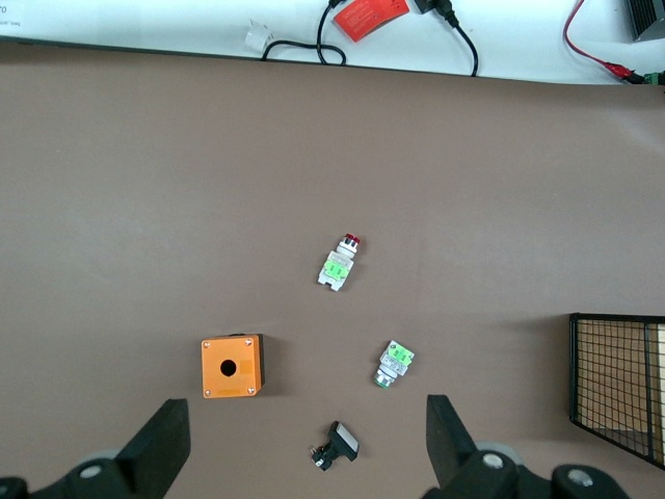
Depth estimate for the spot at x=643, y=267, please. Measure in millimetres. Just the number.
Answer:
598
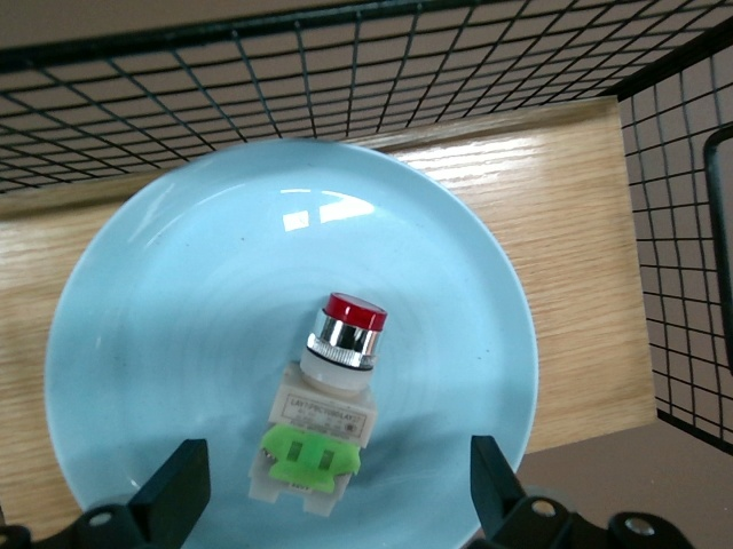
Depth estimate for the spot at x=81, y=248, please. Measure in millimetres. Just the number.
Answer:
174
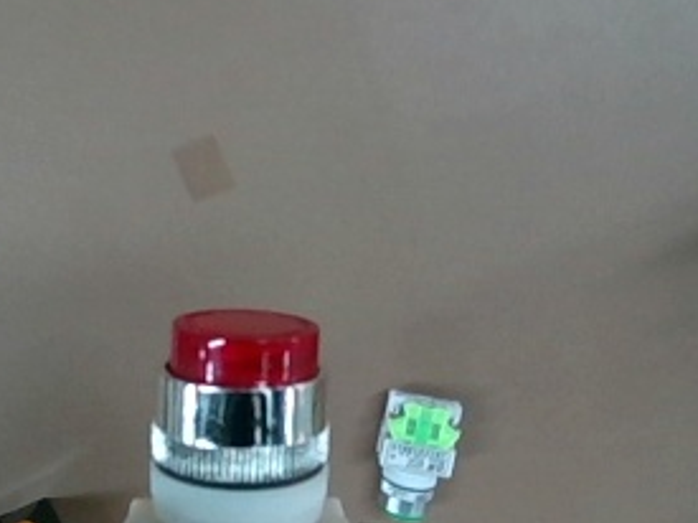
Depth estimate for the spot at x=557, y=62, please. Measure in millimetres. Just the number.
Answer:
499
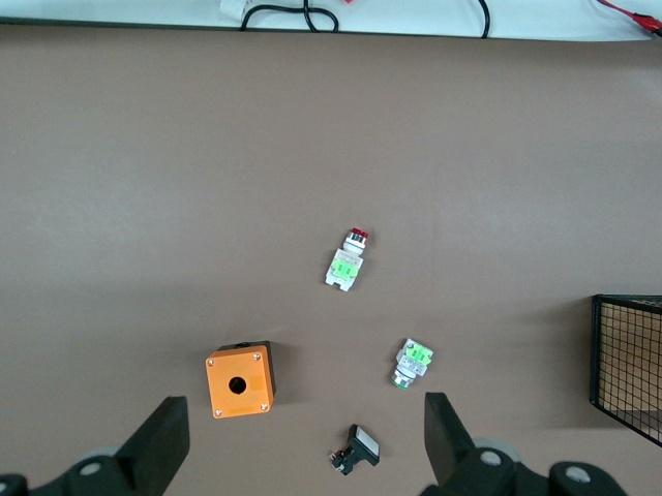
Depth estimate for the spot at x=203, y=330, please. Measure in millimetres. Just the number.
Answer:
556
